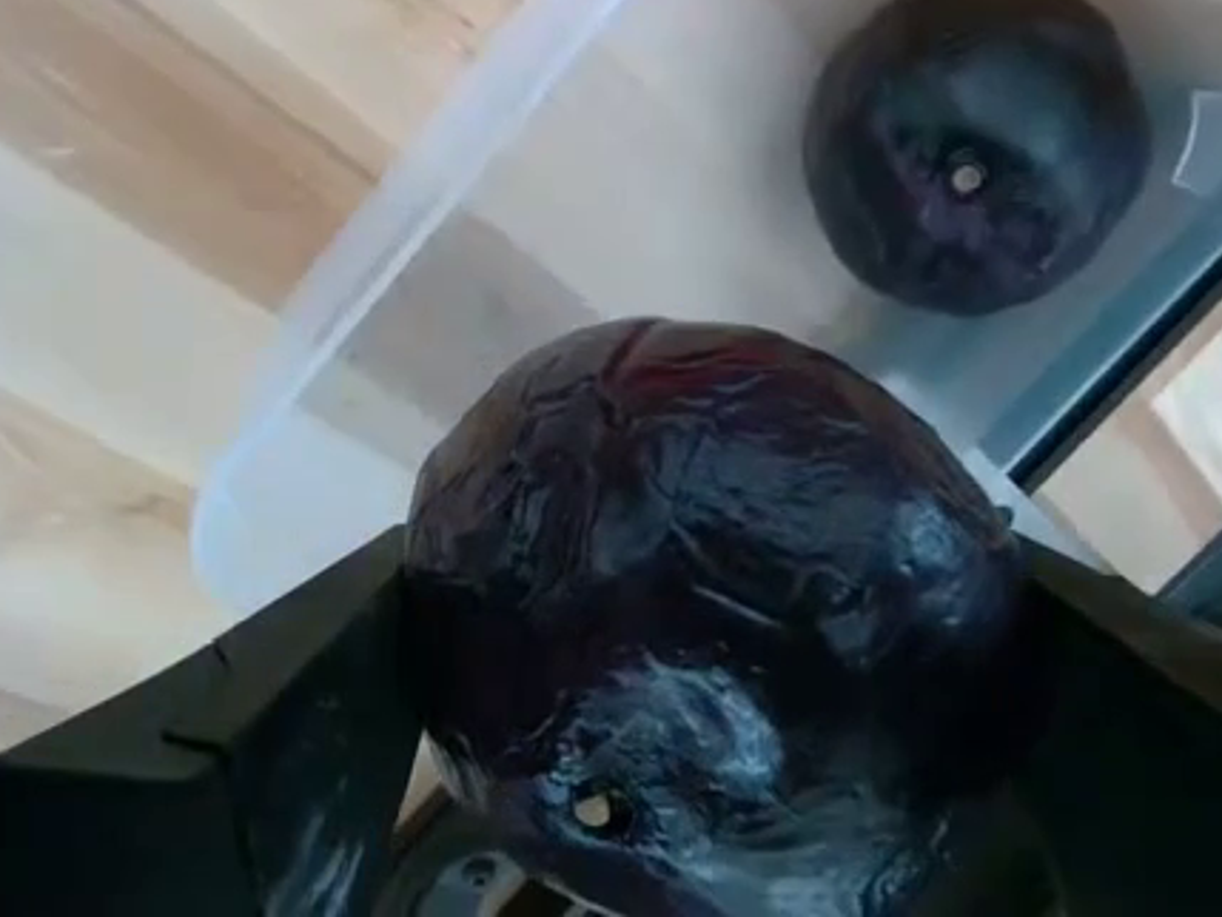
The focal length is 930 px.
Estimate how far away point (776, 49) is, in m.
0.20
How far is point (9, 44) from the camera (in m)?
0.16
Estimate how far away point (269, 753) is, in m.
0.07
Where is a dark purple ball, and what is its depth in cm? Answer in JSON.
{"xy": [702, 576], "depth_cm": 7.6}
